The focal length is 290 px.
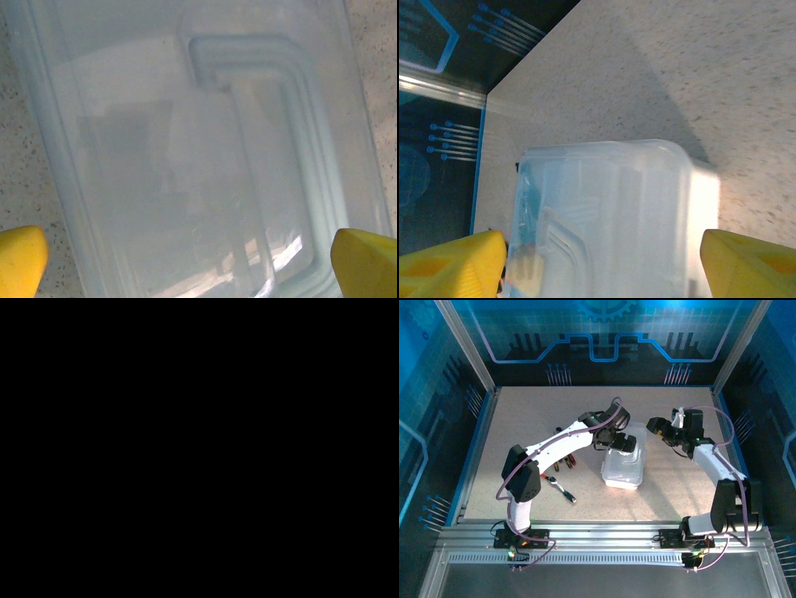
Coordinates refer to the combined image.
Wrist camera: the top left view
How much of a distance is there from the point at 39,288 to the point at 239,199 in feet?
0.57

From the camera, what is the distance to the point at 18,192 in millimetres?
209

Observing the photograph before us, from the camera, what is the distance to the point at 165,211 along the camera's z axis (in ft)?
0.78

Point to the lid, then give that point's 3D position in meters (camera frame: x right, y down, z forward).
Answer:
(170, 146), at (-0.023, -0.002, 0.236)

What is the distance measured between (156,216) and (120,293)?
0.07 m

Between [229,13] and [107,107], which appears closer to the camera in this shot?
[107,107]

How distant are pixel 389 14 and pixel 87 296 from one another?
1.226 feet

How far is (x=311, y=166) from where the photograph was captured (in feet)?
0.88

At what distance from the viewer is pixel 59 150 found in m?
0.21

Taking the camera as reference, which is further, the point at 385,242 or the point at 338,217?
the point at 338,217

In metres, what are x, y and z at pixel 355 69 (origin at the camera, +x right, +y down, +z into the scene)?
(0.149, -0.076, 0.275)

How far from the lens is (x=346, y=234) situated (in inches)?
3.52

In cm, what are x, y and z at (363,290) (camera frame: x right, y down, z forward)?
(4.5, 3.8, 8.1)

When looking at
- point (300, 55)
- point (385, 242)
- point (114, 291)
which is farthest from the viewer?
point (300, 55)

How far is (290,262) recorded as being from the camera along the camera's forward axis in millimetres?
269

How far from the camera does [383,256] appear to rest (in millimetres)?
74

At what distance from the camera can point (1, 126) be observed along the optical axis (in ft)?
0.67

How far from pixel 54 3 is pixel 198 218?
20.5 centimetres
